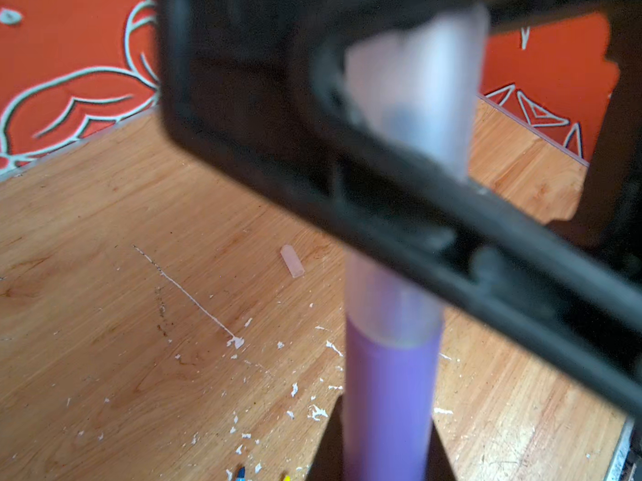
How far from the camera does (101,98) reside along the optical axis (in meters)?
0.508

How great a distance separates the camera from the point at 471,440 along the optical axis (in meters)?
0.284

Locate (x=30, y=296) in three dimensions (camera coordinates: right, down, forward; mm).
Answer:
(-301, 56, 388)

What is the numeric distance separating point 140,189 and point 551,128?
0.694 m

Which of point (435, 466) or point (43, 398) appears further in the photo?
point (43, 398)

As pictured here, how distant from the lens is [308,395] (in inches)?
12.52

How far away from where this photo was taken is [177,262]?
39.7cm

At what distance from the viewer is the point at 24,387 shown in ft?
1.128

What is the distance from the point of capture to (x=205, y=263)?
39.5 cm

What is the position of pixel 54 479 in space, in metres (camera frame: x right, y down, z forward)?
(-0.217, 0.187, 0.305)

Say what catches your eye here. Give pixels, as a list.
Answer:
- purple pen (390, 398)

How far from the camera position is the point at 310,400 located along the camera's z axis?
31.5 centimetres

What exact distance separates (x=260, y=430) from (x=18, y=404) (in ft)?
0.721

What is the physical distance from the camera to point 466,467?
275 millimetres

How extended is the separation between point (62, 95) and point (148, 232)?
227 millimetres

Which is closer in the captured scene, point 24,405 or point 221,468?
point 221,468

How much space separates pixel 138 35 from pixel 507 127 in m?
0.587
